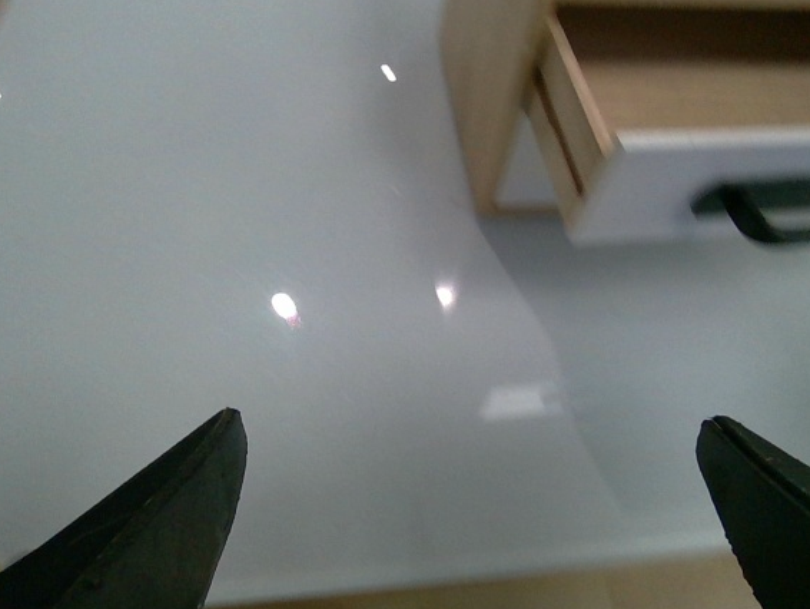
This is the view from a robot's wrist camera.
[request] Does the end effector have to travel left to line up with the handle? Write 1 for yes and 0 for no.
[reply] 0
[request] Question for the scene: gripper goes 0.1 meters ahead in its facing direction — is the handle still beyond it? Write 1 for yes and 0 for no.
[reply] 1
